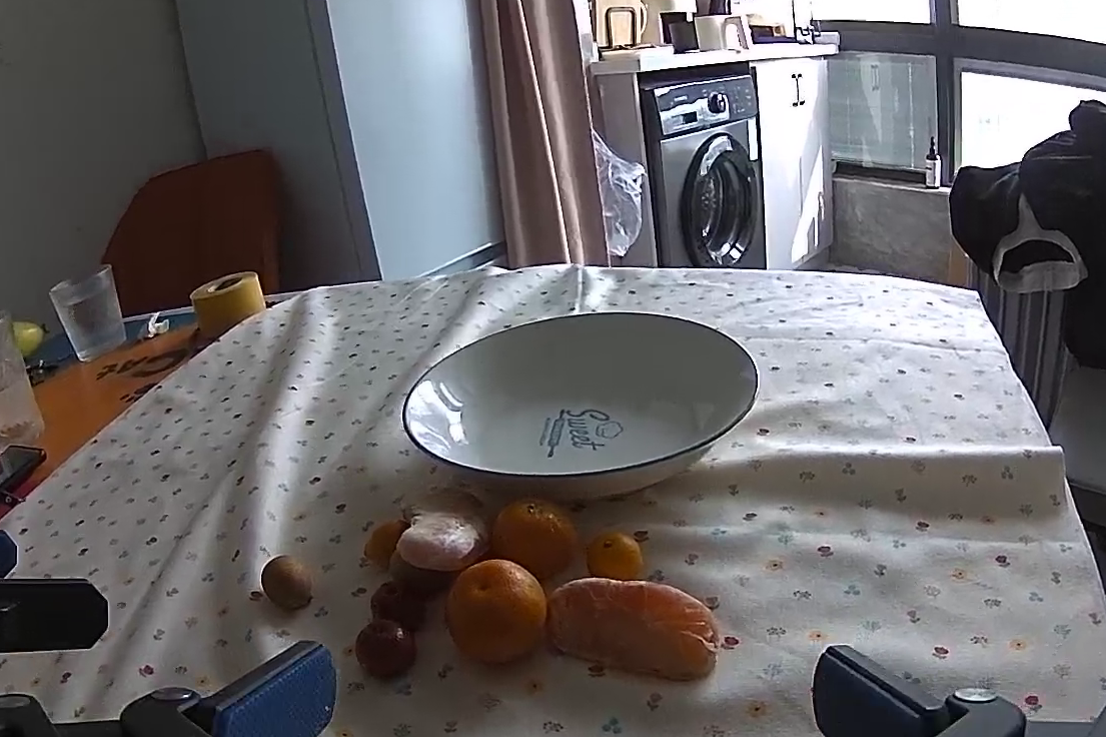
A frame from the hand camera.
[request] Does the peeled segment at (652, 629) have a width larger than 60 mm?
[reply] Nope.
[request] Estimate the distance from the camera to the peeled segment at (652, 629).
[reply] 292 mm.
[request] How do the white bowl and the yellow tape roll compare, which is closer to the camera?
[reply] The white bowl.
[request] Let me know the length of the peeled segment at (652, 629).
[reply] 72 mm.
